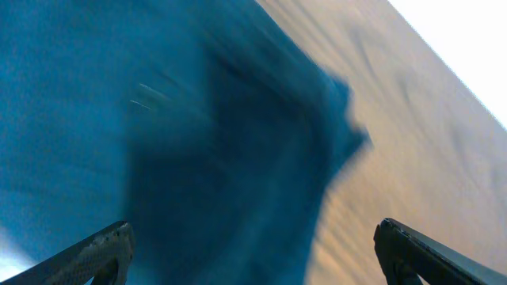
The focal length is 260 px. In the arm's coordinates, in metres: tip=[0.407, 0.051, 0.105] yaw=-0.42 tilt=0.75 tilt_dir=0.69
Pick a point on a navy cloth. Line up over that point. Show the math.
Navy cloth: at (177, 131)
Spot straight below the gripper: (196, 213)
Error right in the image ≈ -0.019 m
Error up in the image ≈ 0.064 m
Image right, in the arm's axes = (cos(yaw), sin(yaw)) = (cos(-0.42), sin(-0.42)) = (0.913, -0.408)
Image up, in the arm's axes = (-sin(yaw), cos(yaw)) = (0.408, 0.913)
Move = error right × image right + error up × image up = -0.019 × (0.913, -0.408) + 0.064 × (0.408, 0.913) = (0.009, 0.066) m
Goal = tip + move = (0.407, 0.051) + (0.009, 0.066) = (0.416, 0.117) m
Distance to move = √(0.009² + 0.066²) = 0.067 m
Lined up already (within 0.02 m)? 0.067 ≥ 0.02, so no
